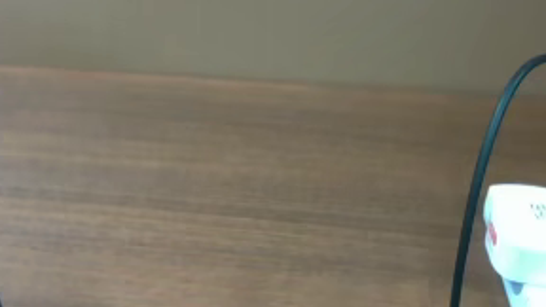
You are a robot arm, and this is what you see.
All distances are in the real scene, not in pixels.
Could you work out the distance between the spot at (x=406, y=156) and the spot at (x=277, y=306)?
8.0 inches.
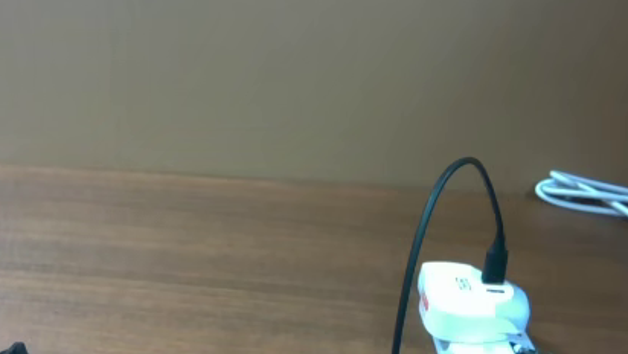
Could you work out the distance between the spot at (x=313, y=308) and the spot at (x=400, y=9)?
13.8 inches.
